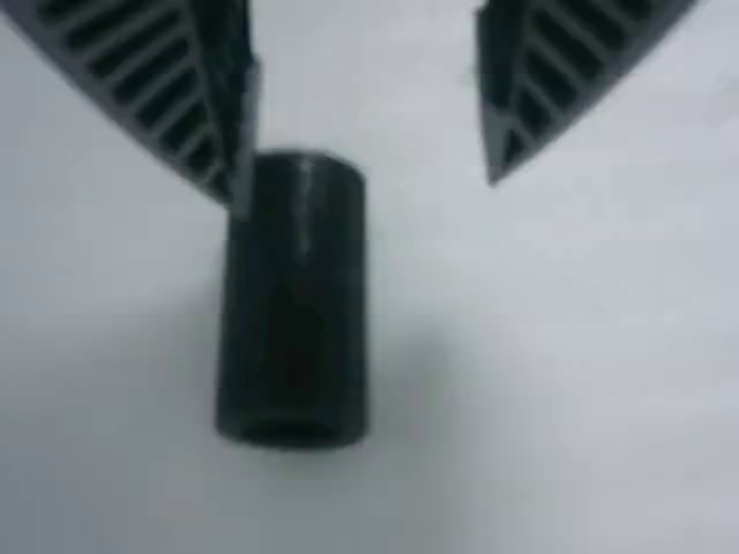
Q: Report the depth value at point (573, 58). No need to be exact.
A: 7 centimeters, roughly.
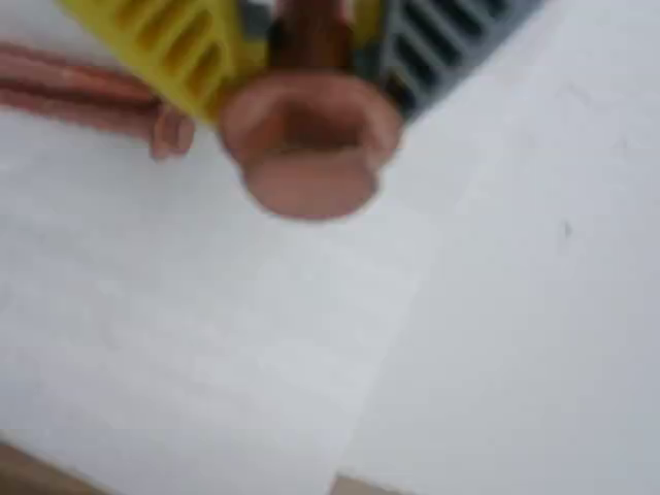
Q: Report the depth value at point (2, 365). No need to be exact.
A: 19 centimeters, roughly.
